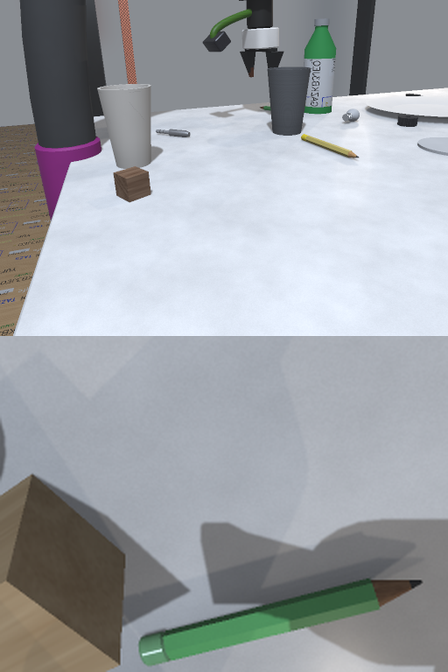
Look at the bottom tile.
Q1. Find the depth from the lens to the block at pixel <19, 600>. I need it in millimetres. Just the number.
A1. 148

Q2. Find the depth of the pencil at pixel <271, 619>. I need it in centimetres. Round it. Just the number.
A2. 21

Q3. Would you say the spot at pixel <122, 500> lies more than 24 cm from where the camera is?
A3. no

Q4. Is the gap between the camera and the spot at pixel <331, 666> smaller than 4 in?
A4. no

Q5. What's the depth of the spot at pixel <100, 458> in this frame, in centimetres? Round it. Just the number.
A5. 17

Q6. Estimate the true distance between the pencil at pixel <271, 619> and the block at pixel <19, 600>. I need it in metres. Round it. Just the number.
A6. 0.09

